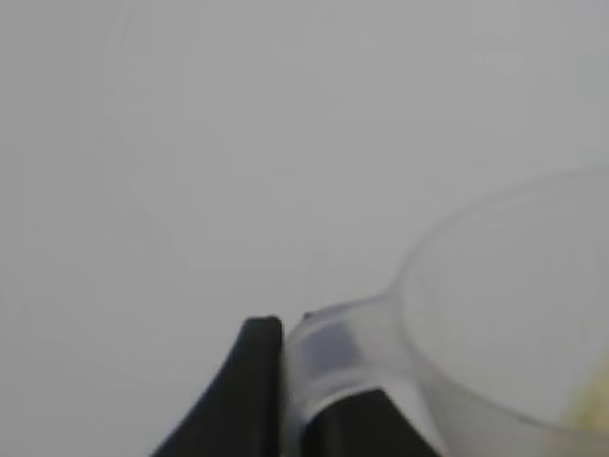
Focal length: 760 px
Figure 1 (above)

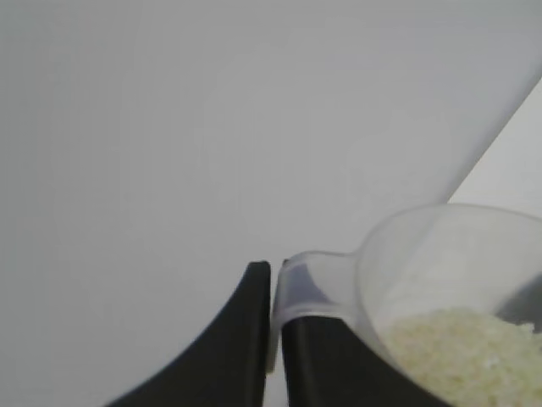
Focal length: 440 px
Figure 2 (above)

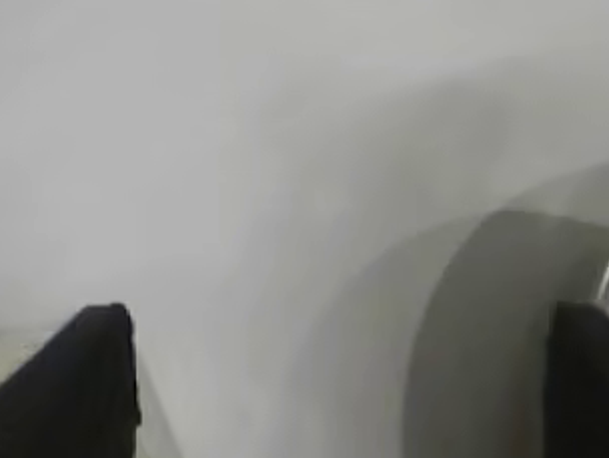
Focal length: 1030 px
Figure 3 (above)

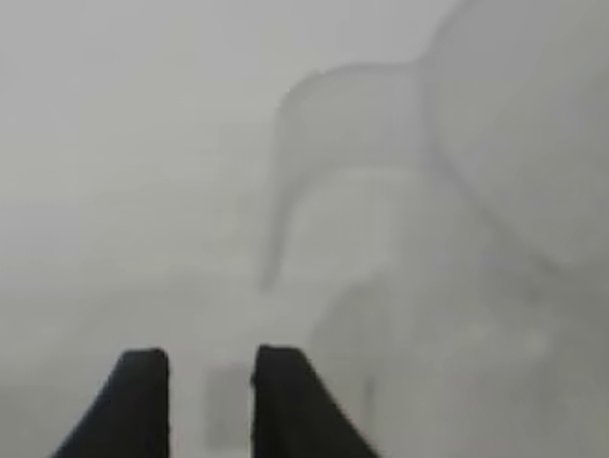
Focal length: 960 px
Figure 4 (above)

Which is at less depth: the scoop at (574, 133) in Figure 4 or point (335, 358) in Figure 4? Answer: Point (335, 358) in Figure 4 is closest.
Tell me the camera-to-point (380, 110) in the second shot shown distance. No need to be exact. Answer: Maybe 52 cm.
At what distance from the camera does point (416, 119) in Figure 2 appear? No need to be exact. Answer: The depth is 53 cm.
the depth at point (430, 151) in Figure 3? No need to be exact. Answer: 40 cm or so.
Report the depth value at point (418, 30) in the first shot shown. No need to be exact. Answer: It's 48 cm away.
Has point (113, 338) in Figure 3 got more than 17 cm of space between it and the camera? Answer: nope
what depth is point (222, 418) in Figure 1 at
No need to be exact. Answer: Roughly 9 cm.
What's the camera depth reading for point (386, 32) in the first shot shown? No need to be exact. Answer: Approximately 48 cm.
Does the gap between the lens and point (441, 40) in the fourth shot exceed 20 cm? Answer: yep
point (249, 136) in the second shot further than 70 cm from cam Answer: nope
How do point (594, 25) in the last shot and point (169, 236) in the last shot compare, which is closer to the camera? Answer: The closer one is point (169, 236) in the last shot.
